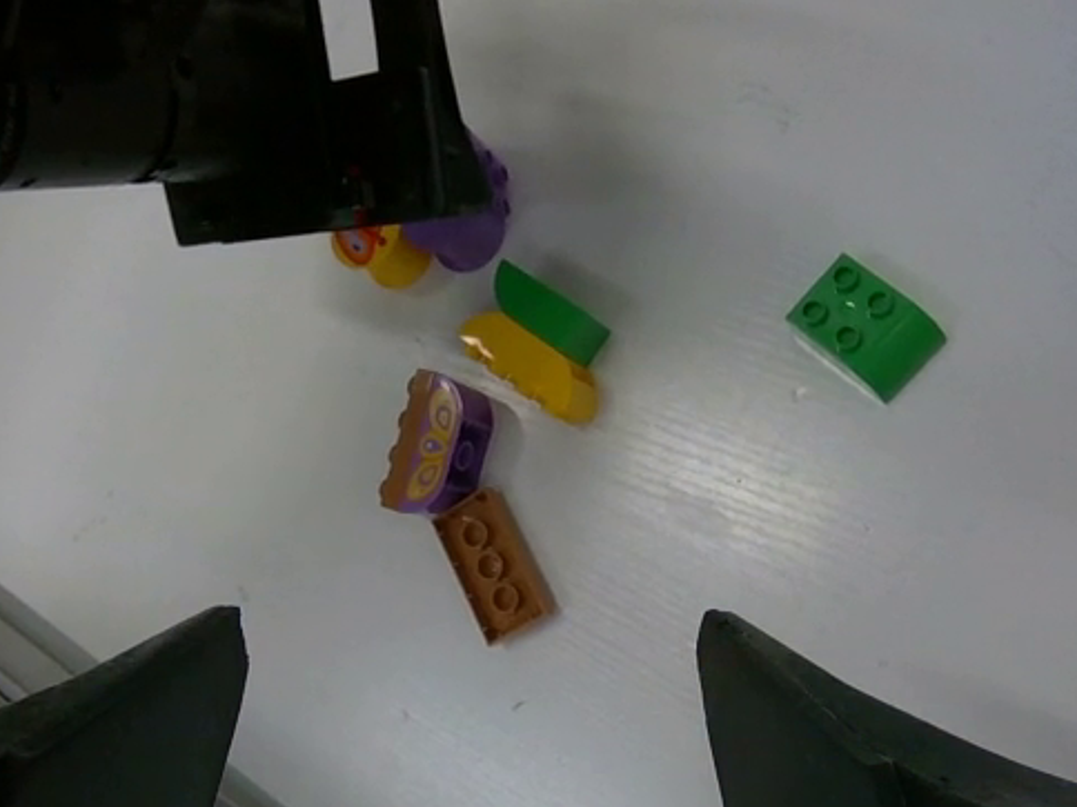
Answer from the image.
Compute the depth of the green square brick @ [851, 314] in camera coordinates. (in millimeters) No need to be exact. 320
How long is the yellow lego @ [519, 359], as best you can tell? (in millimeters) No need to be exact. 66
Need the green square brick @ [851, 314]'s length. (in millimeters) No need to be exact. 50
Check whether the width of the yellow lego @ [519, 359] is under 40 mm. Yes
Let me know the length of the purple lego @ [446, 423]. (in millimeters) No need to be exact. 57
Next, the distance between the yellow lego @ [519, 359] and the green square brick @ [851, 314]. (in millimeters) No need to be exact. 129
Can I get the width of the purple lego @ [446, 423]? (in millimeters) No need to be exact. 39
